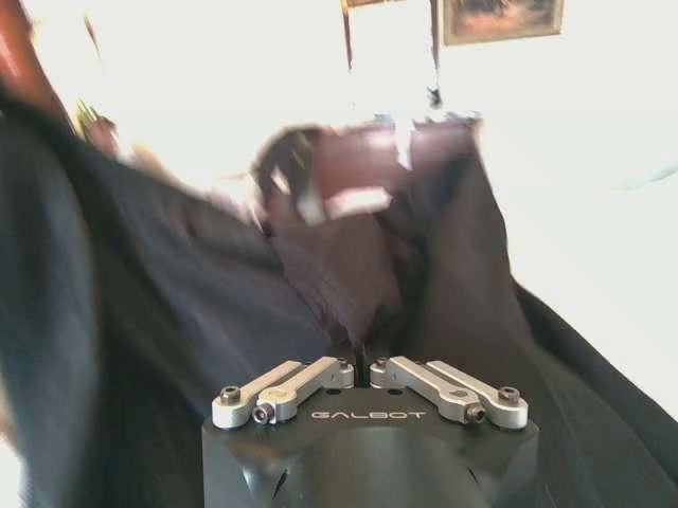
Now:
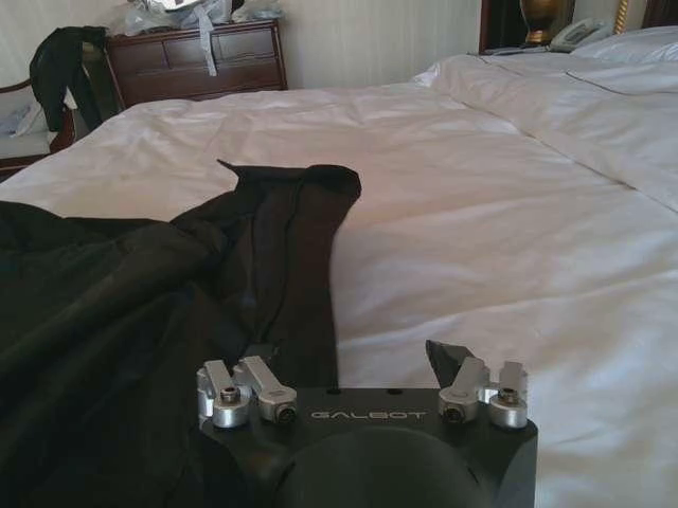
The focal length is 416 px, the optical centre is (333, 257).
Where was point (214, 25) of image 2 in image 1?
[416, 126]
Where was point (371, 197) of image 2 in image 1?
out of view
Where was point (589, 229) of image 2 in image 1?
out of view
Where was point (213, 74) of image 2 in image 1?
[407, 168]
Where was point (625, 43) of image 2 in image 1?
out of view
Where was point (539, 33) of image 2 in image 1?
out of view
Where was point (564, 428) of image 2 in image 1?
out of view
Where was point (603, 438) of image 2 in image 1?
out of view
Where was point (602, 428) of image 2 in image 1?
out of view
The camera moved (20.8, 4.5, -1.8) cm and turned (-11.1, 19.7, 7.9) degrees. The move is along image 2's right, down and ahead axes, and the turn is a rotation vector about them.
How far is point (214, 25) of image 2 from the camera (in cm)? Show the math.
Match in image 1: (416, 126)
Lens distortion: small
Without the rotation = (416, 126) rotated by (11.1, -19.7, -7.9) degrees = (246, 29)
Disparity in x = 246 - 214 = 32 px
Pixels from centre = 246 - 333 = -87 px
Depth = (focal length · move right - pixels from centre · move ahead) / disparity = (416 · 20.8 - (-87) · (-1.8)) / 32 = (8652.8 - 156.6) / 32 = 8496.2 / 32 = 265.5 cm
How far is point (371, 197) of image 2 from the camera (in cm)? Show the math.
Match in image 1: out of view, so can't triangulate
Estimated depth ≈ 56.7 cm
